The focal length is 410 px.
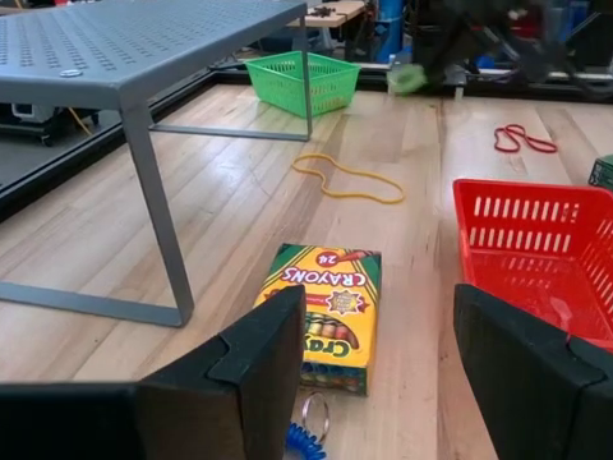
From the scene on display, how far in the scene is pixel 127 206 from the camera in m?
0.414

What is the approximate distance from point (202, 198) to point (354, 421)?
0.898ft

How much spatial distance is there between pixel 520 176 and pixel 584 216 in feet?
0.463

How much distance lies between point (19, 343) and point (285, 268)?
174 mm

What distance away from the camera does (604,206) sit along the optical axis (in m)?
0.274

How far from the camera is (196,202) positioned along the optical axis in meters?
0.414

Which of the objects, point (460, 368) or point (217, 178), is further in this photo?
point (217, 178)

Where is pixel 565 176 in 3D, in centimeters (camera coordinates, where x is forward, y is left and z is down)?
(41.3, -27.4, -5.6)

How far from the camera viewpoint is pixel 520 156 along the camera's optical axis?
1.506 ft

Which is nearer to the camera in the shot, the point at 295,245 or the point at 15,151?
the point at 295,245

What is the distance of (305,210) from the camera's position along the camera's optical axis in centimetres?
38.9

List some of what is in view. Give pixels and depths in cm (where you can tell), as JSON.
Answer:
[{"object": "blue coil band", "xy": [304, 440]}, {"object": "yellow-green crayon box", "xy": [331, 307], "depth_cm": 24.6}]

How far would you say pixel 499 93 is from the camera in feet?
2.089

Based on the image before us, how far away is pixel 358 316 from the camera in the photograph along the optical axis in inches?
9.38

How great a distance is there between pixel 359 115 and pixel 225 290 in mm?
377

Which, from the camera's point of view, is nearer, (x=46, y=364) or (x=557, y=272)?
(x=46, y=364)

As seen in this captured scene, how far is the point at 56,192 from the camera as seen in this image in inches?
17.61

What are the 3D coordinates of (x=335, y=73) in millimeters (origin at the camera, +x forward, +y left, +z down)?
(575, -41, -218)
